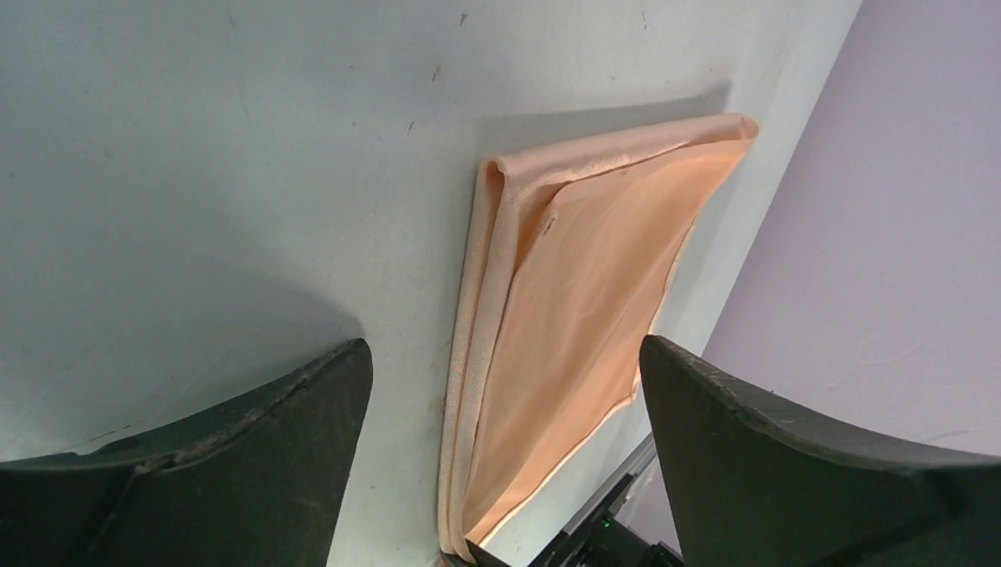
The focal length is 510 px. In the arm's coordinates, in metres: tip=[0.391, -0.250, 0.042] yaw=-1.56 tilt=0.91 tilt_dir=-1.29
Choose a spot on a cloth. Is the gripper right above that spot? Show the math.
Cloth: pixel (589, 203)
Spot straight below the gripper: (425, 304)
Gap right in the picture ≈ 0.086 m
Gap up in the picture ≈ 0.003 m
Picture right, in the arm's axes = (cos(yaw), sin(yaw)) = (cos(-1.56), sin(-1.56)) = (0.011, -1.000)
Picture up, in the arm's axes = (-sin(yaw), cos(yaw)) = (1.000, 0.011)
Move = gap right × picture right + gap up × picture up = 0.086 × (0.011, -1.000) + 0.003 × (1.000, 0.011) = (0.004, -0.086) m
Goal = tip + move = (0.391, -0.250) + (0.004, -0.086) = (0.395, -0.336) m
Distance to move = √(0.004² + (-0.086)²) = 0.086 m
Lined up (within 0.02 m)? 0.086 ≥ 0.02, so no
